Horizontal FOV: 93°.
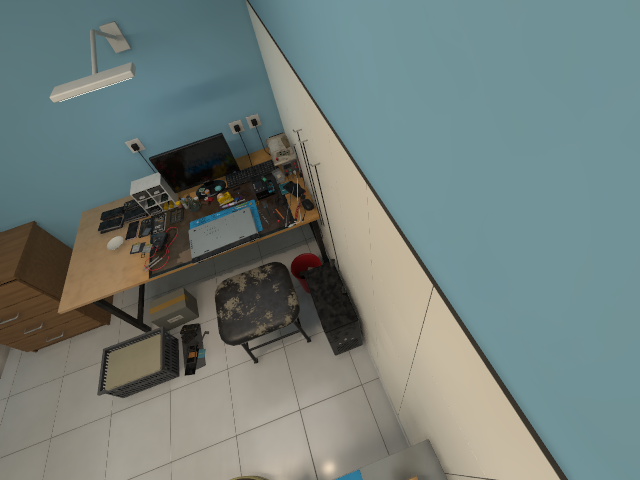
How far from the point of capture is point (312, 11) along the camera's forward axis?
0.571m

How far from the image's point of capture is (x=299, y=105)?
42.49 inches

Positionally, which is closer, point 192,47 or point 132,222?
point 192,47

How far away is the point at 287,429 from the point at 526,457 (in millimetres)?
1708

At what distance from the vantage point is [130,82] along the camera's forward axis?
5.455ft

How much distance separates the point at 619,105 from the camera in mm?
150

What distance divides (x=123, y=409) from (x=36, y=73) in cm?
201.6

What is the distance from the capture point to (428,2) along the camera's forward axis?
0.840 ft

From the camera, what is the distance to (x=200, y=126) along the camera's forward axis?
195.7 centimetres

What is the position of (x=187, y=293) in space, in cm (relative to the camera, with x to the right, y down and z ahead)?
(-100.0, 40.4, 229.3)

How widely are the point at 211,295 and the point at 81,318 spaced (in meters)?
0.915

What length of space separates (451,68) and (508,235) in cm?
15.1

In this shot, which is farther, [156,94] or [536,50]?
[156,94]

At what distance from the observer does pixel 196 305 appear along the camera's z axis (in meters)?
2.366

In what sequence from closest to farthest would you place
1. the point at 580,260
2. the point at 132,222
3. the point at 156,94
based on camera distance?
the point at 580,260 < the point at 156,94 < the point at 132,222

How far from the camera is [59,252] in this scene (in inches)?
86.13

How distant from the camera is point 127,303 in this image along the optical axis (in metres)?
2.514

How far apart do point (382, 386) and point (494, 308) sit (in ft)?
5.629

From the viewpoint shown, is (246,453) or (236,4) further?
(246,453)

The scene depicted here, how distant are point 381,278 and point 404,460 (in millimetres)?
608

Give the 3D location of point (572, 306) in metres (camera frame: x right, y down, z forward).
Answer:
(0.186, 0.049, 0.224)

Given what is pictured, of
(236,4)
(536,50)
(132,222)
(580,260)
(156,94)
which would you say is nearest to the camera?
(536,50)

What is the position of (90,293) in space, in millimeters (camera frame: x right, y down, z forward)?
(-1260, 294, 1668)
